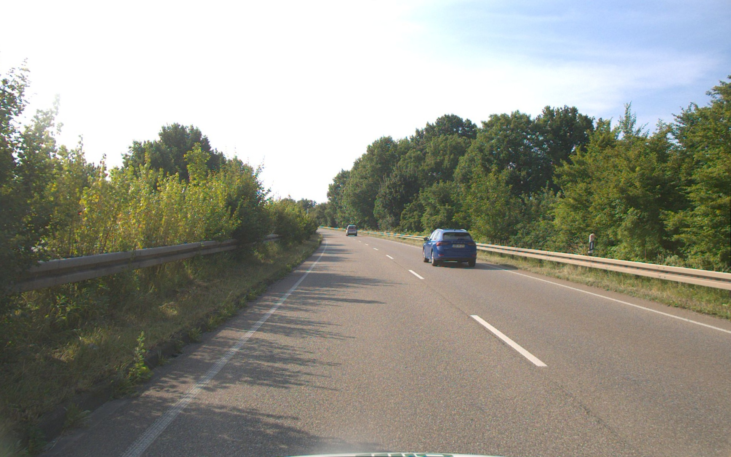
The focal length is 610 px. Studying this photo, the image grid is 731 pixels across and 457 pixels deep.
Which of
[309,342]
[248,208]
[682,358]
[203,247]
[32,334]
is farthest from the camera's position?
[248,208]

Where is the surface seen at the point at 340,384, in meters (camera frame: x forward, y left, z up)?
(6.00, 0.30, -1.49)

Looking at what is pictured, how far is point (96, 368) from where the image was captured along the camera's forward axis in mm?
5702

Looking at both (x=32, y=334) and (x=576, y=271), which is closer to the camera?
(x=32, y=334)

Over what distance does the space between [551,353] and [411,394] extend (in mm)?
2680

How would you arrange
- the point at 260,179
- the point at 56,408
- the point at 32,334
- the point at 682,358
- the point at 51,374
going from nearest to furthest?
the point at 56,408
the point at 51,374
the point at 32,334
the point at 682,358
the point at 260,179

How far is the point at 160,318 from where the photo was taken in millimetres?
8577

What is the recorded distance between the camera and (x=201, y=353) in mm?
7471

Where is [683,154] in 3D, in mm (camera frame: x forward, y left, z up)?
(19516, -9891, 2134)

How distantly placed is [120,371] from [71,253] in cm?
309

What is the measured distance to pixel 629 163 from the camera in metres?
20.0

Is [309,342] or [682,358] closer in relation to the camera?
[682,358]

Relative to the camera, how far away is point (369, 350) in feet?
24.8

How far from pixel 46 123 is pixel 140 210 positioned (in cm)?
355

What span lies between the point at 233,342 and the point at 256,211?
11712 mm

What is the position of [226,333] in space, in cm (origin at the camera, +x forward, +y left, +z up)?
(880, 208, -149)

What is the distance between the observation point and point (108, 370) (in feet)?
18.6

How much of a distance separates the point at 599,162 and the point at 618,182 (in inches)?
244

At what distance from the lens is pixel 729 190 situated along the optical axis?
1626 cm

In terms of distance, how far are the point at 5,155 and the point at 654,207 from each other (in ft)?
61.7

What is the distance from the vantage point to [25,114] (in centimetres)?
563

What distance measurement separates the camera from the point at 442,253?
76.3 ft

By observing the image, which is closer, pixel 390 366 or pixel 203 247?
pixel 390 366
